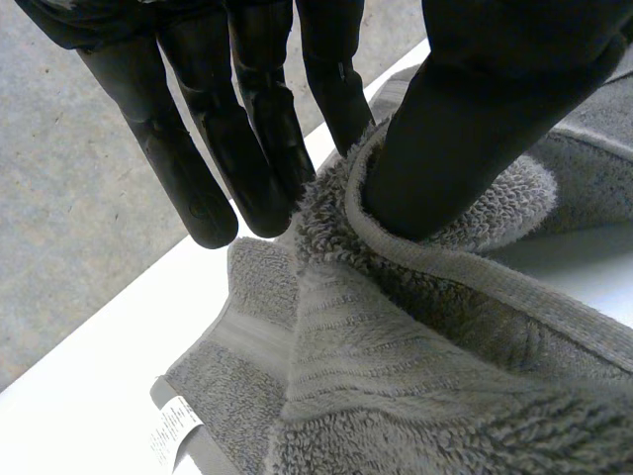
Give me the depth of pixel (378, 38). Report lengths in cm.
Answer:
82.2 cm
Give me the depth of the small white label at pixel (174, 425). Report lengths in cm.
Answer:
27.4 cm
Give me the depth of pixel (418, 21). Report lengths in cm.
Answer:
86.7 cm
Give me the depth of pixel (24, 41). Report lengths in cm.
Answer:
54.2 cm
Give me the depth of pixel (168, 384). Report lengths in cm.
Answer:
31.1 cm
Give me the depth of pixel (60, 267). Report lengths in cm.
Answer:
61.0 cm
